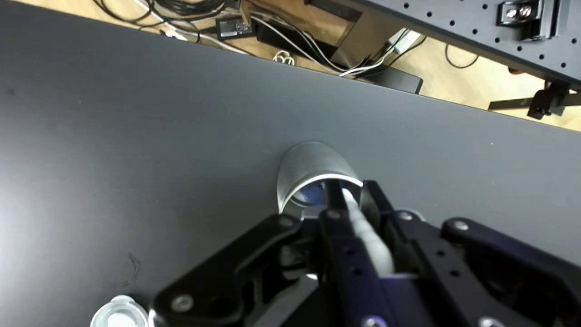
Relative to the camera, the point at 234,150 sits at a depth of 48 centimetres.
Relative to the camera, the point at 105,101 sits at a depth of 47 centimetres.
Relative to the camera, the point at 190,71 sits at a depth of 46 centimetres.
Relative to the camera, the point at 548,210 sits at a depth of 49 centimetres.
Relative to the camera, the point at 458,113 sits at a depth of 47 centimetres.
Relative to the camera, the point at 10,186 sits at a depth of 48 centimetres.
